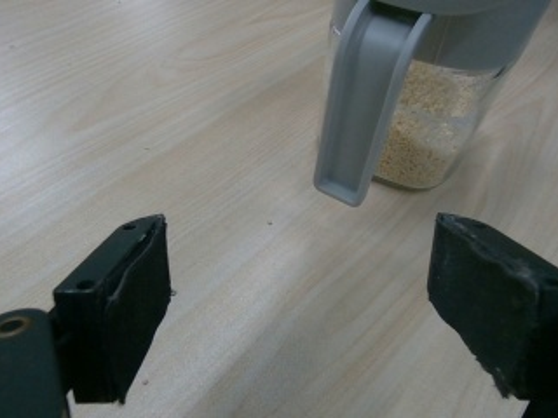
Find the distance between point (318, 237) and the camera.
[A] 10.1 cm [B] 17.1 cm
B
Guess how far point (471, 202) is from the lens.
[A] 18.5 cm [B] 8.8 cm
A
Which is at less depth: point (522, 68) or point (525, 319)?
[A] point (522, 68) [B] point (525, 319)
B
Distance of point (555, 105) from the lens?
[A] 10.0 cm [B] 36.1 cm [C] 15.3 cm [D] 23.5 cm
D
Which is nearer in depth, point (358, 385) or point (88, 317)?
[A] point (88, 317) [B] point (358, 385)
A
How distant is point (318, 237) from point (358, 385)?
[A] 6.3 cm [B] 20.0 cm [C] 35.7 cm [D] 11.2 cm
A
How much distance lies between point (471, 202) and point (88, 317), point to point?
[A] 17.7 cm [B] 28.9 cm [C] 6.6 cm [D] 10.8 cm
A
